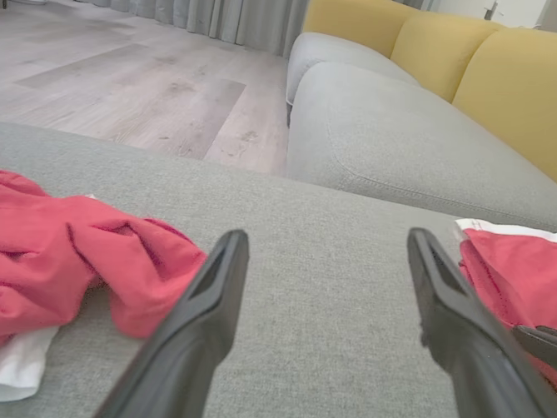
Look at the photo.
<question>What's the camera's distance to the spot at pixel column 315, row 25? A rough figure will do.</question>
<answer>About 263 centimetres from the camera.</answer>
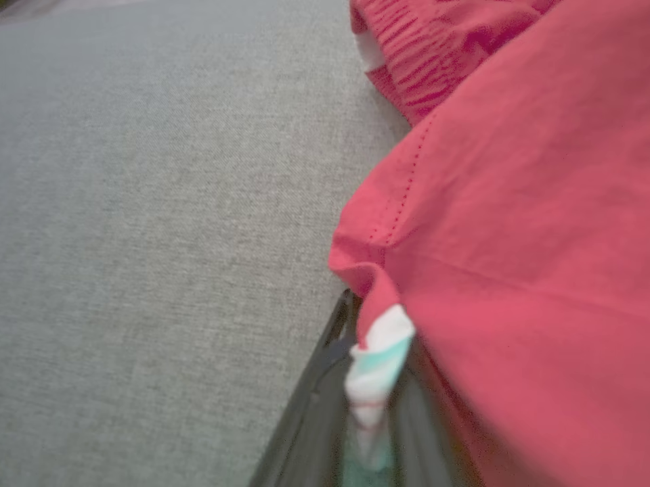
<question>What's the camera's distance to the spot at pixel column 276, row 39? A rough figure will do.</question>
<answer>About 20 centimetres from the camera.</answer>
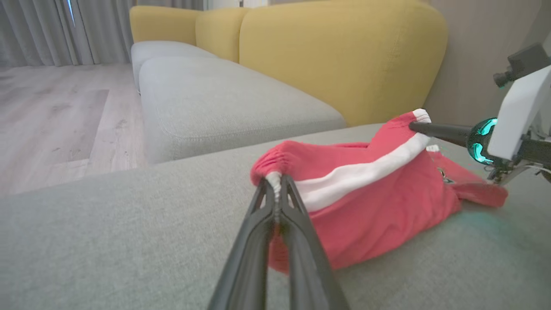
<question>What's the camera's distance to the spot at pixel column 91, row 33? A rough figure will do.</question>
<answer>About 238 centimetres from the camera.</answer>
